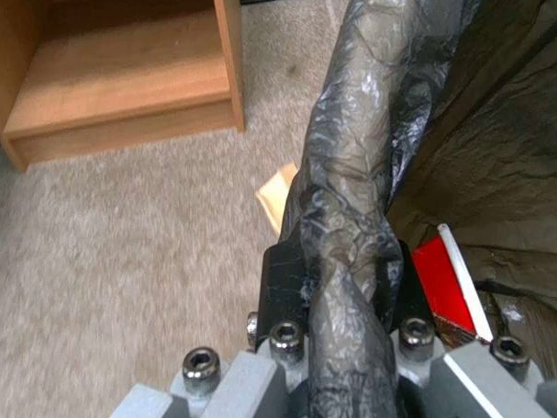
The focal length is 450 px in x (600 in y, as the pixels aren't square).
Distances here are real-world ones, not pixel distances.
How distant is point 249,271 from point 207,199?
12.3cm

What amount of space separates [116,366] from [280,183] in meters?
0.28

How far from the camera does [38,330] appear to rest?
602 millimetres

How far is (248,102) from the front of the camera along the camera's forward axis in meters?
0.79

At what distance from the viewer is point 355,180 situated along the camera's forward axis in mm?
118

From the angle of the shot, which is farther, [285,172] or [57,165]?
[57,165]

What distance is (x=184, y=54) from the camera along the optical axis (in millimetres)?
767

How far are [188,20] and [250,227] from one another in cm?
35.1

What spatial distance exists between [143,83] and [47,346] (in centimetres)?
33.4

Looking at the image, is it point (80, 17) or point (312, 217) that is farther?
point (80, 17)

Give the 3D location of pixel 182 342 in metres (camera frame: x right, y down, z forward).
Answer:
(-0.121, 0.125, 0.569)

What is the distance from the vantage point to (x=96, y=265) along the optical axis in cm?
64.3

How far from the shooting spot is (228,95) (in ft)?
2.33

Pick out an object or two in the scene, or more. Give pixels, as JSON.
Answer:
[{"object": "red-and-white packet", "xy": [446, 289]}]

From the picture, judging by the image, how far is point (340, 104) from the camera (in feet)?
0.41

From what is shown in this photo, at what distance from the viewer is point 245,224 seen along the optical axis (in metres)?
0.65

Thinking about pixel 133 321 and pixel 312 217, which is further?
pixel 133 321

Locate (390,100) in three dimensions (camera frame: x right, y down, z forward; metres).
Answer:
(0.032, -0.023, 0.126)
